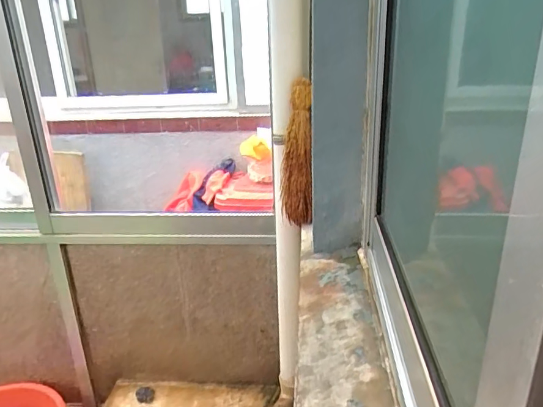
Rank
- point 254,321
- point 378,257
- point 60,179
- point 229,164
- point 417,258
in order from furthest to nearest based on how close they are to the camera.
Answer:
point 60,179
point 229,164
point 254,321
point 417,258
point 378,257

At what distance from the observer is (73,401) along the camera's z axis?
1584 mm

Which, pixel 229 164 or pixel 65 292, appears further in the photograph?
pixel 229 164

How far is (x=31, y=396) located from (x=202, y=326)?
69.1cm

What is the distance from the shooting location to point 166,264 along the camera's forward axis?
1380 mm

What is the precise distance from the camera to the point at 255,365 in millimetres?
1482

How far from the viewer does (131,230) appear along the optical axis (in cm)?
134.8

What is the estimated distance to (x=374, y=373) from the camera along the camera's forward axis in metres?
0.55

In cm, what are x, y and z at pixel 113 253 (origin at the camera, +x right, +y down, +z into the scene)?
(-49.6, 15.6, 138.4)

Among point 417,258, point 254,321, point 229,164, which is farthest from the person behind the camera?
point 229,164

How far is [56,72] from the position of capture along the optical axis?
2359mm

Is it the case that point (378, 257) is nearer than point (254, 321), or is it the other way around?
point (378, 257)

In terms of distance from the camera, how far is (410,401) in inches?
19.26

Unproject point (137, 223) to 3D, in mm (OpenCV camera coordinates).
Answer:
(-407, 60, 1337)

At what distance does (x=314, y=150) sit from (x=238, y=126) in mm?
1647

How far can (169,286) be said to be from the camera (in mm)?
1411

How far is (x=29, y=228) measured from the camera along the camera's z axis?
54.45 inches

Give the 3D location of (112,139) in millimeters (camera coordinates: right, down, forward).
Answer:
(-824, -334, 2281)

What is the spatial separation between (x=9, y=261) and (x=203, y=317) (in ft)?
2.16

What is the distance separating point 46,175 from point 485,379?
1.32m

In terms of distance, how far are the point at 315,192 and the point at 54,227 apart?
0.91m

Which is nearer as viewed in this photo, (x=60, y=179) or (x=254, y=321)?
(x=254, y=321)

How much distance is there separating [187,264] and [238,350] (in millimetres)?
354
